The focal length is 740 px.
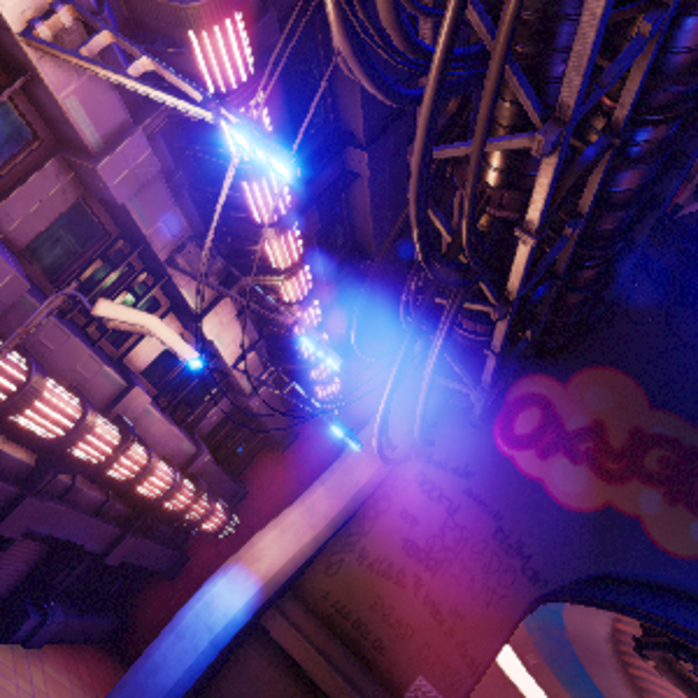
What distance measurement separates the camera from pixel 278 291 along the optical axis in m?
15.0

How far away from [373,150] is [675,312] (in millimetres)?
11620

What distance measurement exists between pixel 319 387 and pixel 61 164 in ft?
41.8

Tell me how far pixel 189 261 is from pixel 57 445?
3453 mm

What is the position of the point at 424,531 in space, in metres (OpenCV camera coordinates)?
(1.86, 4.49, 20.16)

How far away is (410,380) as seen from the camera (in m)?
19.9

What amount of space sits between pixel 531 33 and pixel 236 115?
356cm

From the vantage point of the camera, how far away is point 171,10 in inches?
302

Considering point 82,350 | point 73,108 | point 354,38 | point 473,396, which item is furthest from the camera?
point 473,396

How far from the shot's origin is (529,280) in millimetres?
13007

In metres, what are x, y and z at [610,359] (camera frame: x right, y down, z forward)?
(7.17, 0.11, 21.34)

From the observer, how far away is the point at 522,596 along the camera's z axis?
64.1ft

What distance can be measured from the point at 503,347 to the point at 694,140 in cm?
521

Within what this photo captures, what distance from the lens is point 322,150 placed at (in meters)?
14.1

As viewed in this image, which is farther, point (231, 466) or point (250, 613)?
point (231, 466)

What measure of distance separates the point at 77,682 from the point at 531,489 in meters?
11.7

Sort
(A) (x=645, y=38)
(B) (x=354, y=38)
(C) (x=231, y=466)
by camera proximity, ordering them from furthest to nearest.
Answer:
(C) (x=231, y=466) → (A) (x=645, y=38) → (B) (x=354, y=38)

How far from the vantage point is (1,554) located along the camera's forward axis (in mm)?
14610

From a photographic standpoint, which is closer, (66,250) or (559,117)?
(559,117)

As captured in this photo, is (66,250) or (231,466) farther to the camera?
(231,466)

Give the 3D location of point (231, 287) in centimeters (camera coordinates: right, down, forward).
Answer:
(-223, -123, 1379)

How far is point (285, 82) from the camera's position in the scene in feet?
39.6

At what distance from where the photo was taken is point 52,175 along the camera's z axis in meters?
8.88
